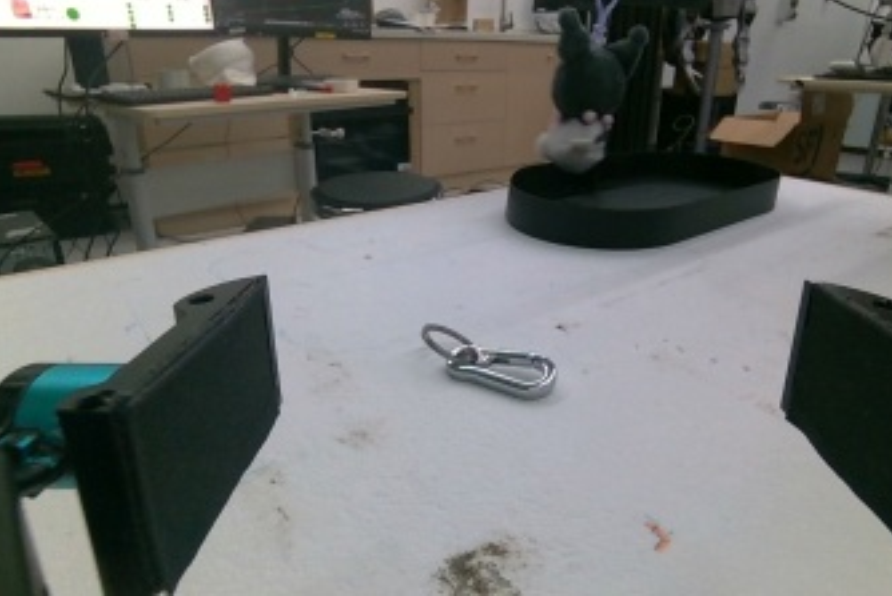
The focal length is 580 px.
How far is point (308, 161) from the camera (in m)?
2.072
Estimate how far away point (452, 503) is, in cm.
18.5
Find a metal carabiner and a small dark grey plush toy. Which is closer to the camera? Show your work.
Metal carabiner: pixel (522, 375), depth: about 25.6 cm
Small dark grey plush toy: pixel (596, 65), depth: about 47.6 cm
Comparison: 25.6 < 47.6
Closer: metal carabiner
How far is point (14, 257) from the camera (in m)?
1.385
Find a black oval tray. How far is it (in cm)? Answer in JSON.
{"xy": [599, 212], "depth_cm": 40.7}
